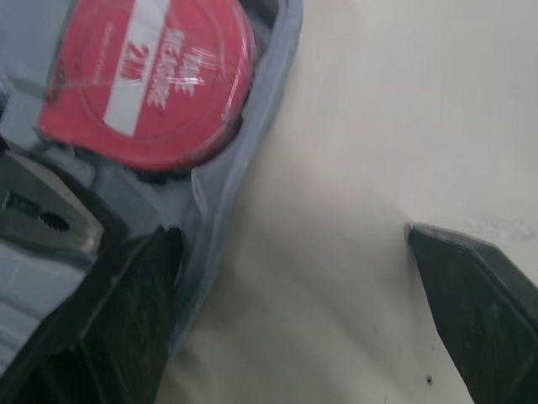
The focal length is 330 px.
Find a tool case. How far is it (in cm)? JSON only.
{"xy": [193, 199], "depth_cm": 10.4}
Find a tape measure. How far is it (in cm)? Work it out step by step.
Position in the image: (150, 82)
Edges: (59, 48), (243, 101)
Size in the image = √((243 − 59)² + (101 − 48)²) = 191 px
Actual size ≈ 5.7 cm
Depth = focal length × actual size / size in the image = 330 × 5.7 / 191 = 9.8 cm
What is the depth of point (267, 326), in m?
0.11
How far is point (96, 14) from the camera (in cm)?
9.7
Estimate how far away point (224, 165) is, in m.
0.09
